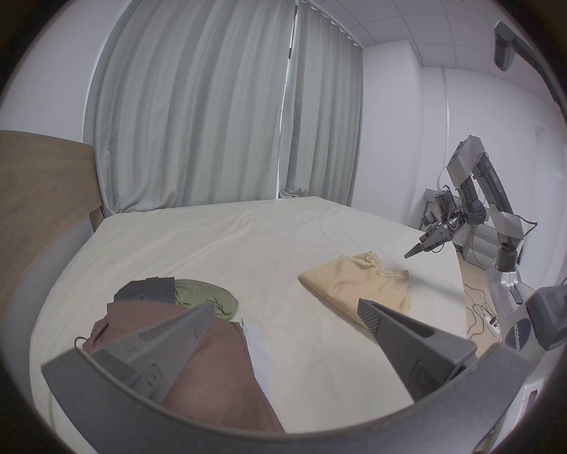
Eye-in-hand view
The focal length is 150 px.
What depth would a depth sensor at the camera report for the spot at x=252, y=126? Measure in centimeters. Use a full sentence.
The spot at x=252, y=126 lies at roughly 108.4 centimetres from the camera.
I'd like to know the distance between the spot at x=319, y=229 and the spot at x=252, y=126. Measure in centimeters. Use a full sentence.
Between the spot at x=319, y=229 and the spot at x=252, y=126, the distance is 97.9 centimetres.
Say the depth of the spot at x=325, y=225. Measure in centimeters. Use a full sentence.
From where the picture was taken, the spot at x=325, y=225 is about 84.6 centimetres away.
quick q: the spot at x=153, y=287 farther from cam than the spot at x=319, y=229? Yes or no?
No
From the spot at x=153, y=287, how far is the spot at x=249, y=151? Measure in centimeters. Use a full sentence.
The real-world distance between the spot at x=153, y=287 and the spot at x=249, y=151 is approximately 118.3 centimetres.
